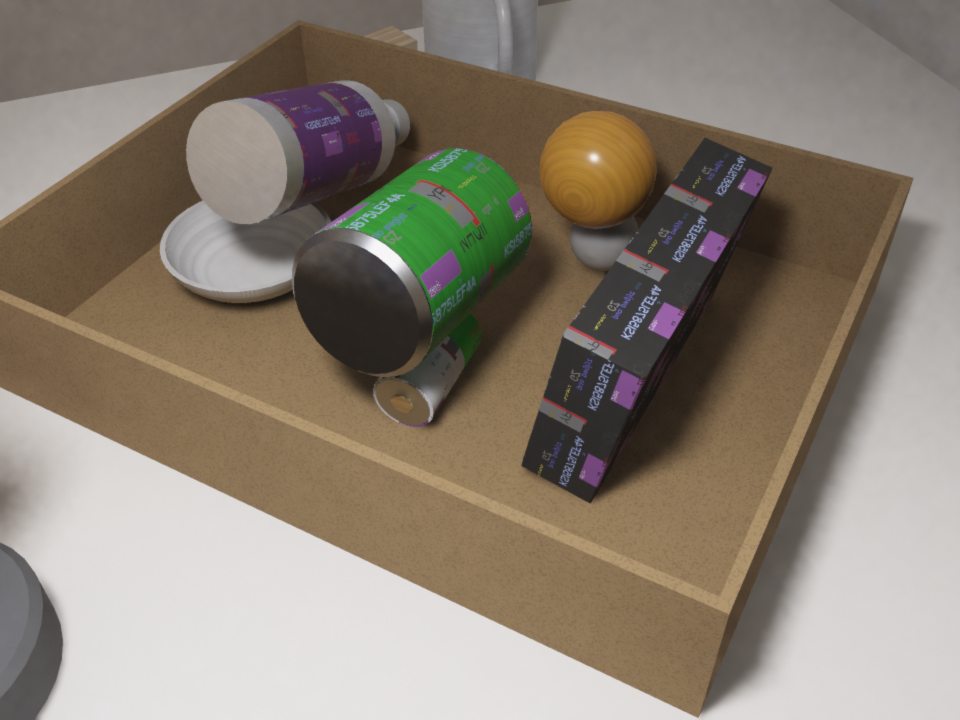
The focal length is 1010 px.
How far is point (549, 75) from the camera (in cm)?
77.1
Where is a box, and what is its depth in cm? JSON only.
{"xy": [641, 319], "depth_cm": 42.2}
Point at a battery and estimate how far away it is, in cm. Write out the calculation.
Position in the image: (428, 378)
Endpoints: (385, 413), (473, 351)
Size in pixels = √((473 − 385)² + (413 − 351)²) = 108 px
Physical size ≈ 5.6 cm
Distance = focal length × physical size ÷ size in pixels = 1010 × 5.6 ÷ 108 = 52.4 cm
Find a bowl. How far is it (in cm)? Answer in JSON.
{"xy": [237, 252], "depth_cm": 60.4}
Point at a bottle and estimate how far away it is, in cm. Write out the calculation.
Position in the image: (291, 148)
Endpoints: (288, 90), (309, 203)
Size in pixels = √((309 − 288)² + (203 − 90)²) = 115 px
Physical size ≈ 6.0 cm
Distance = focal length × physical size ÷ size in pixels = 1010 × 6.0 ÷ 115 = 52.7 cm
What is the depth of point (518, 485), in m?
0.48
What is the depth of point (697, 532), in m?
0.46
